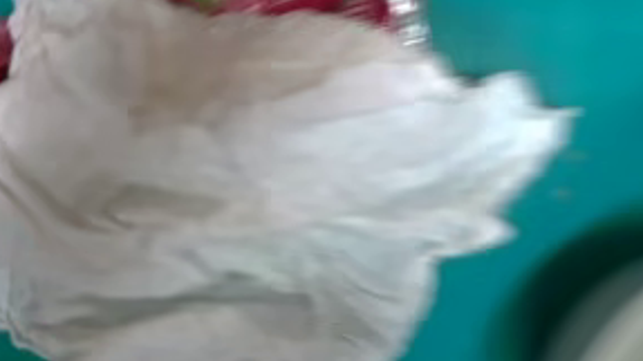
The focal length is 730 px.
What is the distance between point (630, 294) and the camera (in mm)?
184

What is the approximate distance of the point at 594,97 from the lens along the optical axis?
198 millimetres

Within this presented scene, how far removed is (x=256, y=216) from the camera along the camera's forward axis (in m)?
0.163

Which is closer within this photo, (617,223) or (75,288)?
(75,288)

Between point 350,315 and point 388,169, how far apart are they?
45 millimetres

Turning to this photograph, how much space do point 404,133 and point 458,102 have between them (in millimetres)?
13

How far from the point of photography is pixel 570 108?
197mm

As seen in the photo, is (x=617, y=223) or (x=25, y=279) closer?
(x=25, y=279)

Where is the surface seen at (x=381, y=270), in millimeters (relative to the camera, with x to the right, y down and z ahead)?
(15, 22, 177)

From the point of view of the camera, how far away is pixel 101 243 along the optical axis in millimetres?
161

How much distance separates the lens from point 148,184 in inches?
6.07

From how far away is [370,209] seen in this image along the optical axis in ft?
0.546

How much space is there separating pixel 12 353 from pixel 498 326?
13.1 centimetres

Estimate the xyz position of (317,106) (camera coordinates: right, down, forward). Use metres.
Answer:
(0.000, -0.015, 0.151)

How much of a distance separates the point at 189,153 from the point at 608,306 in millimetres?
117

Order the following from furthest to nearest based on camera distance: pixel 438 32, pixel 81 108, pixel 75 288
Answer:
pixel 438 32 > pixel 75 288 > pixel 81 108

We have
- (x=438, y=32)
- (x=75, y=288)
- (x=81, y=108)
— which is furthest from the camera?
(x=438, y=32)

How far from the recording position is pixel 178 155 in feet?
0.503

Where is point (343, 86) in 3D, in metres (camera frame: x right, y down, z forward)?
(0.005, -0.019, 0.151)

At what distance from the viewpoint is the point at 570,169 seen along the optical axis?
0.199m

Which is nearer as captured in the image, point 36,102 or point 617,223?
point 36,102

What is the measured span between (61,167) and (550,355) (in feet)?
0.450

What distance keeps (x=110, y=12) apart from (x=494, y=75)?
98 millimetres
